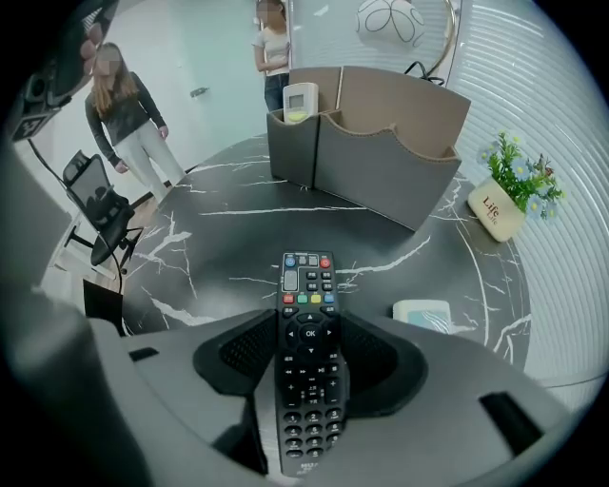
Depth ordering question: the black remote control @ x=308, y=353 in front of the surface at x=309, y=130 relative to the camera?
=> Yes
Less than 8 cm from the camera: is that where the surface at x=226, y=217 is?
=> No
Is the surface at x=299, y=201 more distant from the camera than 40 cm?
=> No
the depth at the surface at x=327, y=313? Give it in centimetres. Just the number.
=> 10.2
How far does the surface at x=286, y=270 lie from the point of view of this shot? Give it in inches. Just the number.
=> 4.7
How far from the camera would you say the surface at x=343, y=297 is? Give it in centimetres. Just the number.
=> 12.5
